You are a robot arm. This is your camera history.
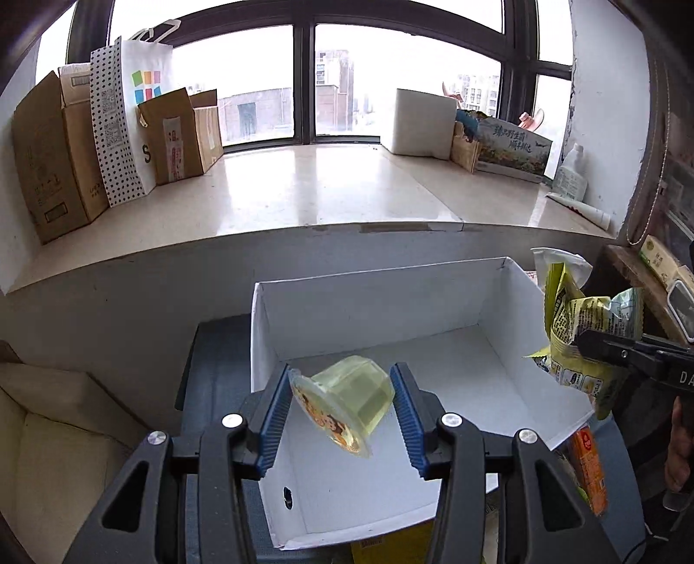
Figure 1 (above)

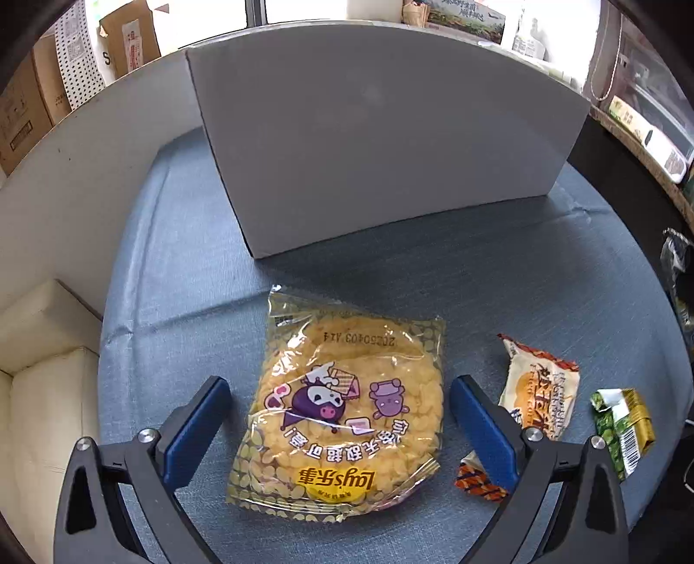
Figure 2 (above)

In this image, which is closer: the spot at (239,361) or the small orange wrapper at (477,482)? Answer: the small orange wrapper at (477,482)
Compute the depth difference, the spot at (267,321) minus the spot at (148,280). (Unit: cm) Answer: -2.5 cm
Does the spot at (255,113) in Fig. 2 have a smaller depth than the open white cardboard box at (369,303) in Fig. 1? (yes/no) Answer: yes
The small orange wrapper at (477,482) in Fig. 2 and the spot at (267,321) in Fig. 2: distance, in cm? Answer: 11.8 cm
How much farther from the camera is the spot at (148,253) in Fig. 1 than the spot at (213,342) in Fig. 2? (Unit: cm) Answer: 13.8 cm
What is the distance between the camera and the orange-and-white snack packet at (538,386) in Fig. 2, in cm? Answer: 9.2 cm
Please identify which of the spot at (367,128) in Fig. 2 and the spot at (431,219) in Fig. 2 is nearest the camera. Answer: the spot at (367,128) in Fig. 2
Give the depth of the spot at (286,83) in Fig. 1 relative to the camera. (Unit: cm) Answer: 56.8 cm
